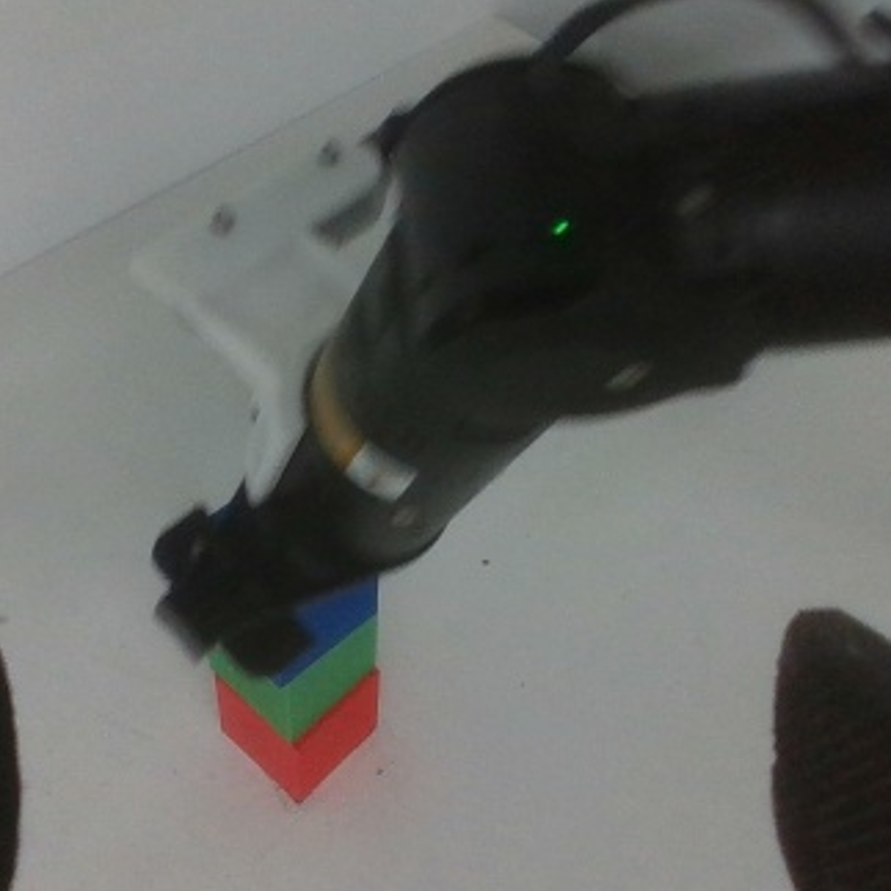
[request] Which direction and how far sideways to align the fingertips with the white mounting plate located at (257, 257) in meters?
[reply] Looks like 0.030 m left.
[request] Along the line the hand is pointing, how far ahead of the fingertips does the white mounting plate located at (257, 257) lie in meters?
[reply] Roughly 0.237 m.
